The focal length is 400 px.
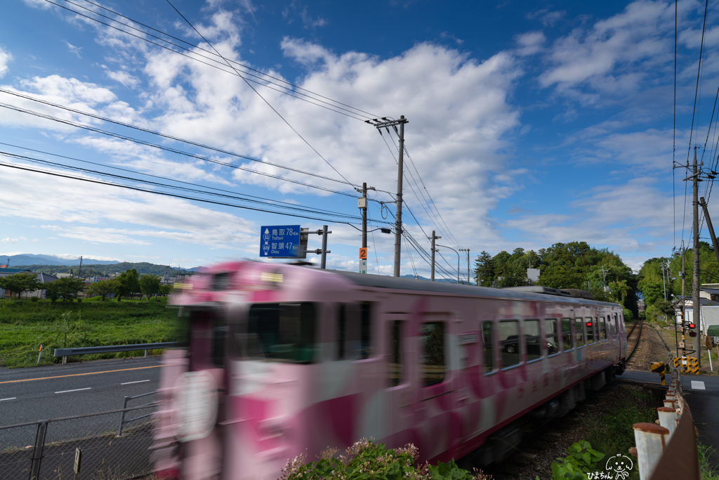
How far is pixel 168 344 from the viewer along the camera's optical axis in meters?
4.91

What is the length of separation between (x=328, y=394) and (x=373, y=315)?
94 cm

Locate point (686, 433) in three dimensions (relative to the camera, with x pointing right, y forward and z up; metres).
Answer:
(1.70, 2.10, -1.01)

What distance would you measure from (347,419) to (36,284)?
147ft

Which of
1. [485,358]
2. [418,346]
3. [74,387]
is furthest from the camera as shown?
[74,387]

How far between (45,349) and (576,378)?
22852mm

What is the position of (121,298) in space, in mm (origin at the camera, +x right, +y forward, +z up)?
(-28879, 48969, -7081)

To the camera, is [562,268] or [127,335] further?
[562,268]

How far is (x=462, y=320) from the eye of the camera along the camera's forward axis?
5559 millimetres

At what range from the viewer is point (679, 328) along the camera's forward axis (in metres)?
44.3

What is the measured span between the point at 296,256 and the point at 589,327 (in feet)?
41.9

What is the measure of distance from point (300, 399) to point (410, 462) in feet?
3.43

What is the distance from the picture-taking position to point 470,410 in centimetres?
551

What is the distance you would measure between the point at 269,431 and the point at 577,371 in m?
9.13

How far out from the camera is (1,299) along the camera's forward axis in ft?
116

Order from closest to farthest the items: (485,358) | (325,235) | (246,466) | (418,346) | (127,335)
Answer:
(246,466) → (418,346) → (485,358) → (325,235) → (127,335)

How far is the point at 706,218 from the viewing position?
1789 centimetres

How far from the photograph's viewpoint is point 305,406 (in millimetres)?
3436

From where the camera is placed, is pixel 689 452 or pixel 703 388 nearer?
pixel 689 452

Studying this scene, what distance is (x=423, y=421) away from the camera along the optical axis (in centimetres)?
462

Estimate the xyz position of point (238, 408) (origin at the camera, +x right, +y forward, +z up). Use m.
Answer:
(-1.14, 3.80, -1.59)

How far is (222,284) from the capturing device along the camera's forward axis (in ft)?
14.2
